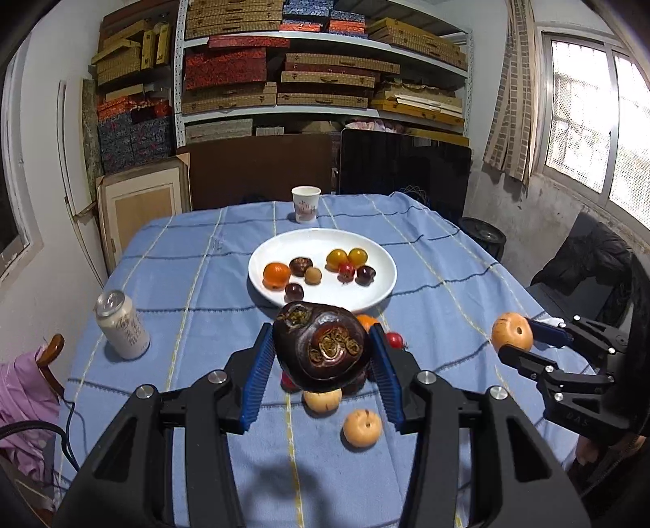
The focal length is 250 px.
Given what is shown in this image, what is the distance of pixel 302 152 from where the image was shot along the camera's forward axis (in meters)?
1.33

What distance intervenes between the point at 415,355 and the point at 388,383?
0.895ft

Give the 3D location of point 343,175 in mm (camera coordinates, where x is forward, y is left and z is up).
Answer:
(1392, -107, 515)

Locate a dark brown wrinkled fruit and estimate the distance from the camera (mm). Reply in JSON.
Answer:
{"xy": [323, 348], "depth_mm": 102}

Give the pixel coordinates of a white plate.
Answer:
(382, 285)

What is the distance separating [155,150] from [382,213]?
1366 mm

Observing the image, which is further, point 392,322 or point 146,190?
point 146,190

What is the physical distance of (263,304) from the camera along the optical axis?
0.39 meters

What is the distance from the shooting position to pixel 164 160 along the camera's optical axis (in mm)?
1110

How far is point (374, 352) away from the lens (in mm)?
104

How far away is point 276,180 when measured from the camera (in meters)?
1.36

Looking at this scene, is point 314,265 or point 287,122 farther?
point 287,122

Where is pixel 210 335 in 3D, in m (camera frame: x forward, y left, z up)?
(0.329, 0.168, -0.105)

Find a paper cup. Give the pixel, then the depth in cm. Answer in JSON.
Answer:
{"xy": [305, 204], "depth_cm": 61.0}

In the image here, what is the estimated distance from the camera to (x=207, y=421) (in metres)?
0.05

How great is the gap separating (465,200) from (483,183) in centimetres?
24.3

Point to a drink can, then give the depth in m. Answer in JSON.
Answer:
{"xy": [122, 326], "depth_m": 0.240}

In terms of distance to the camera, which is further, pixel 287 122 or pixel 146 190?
pixel 287 122

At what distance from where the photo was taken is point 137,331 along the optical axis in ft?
0.87

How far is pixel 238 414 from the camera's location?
6.3 cm

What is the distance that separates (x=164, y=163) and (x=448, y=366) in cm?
150.2
